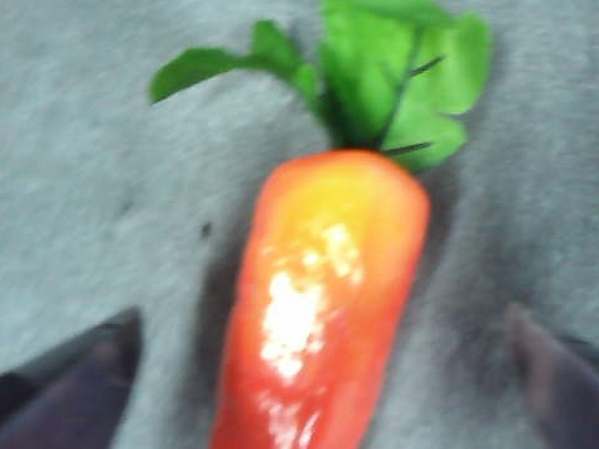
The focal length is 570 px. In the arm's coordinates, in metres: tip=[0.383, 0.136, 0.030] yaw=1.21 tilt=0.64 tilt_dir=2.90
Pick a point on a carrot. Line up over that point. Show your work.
Carrot: pixel (322, 314)
Where the gripper would land: (328, 321)
Error right in the picture ≈ 0.000 m
Error up in the picture ≈ 0.000 m
Picture right, in the arm's axes = (cos(yaw), sin(yaw)) = (cos(1.21), sin(1.21)) = (0.353, 0.936)
Picture up, in the arm's axes = (-sin(yaw), cos(yaw)) = (-0.936, 0.353)
Move = error right · picture right + error up · picture up = 0.000 · (0.353, 0.936) + 0.000 · (-0.936, 0.353) = (0.000, 0.000) m
Goal = tip + move = (0.383, 0.136) + (0.000, 0.000) = (0.383, 0.136) m
Distance to move = √(0.000² + 0.000²) = 0.000 m
Lined up to begin with (within 0.02 m)? 0.000 < 0.02, so yes
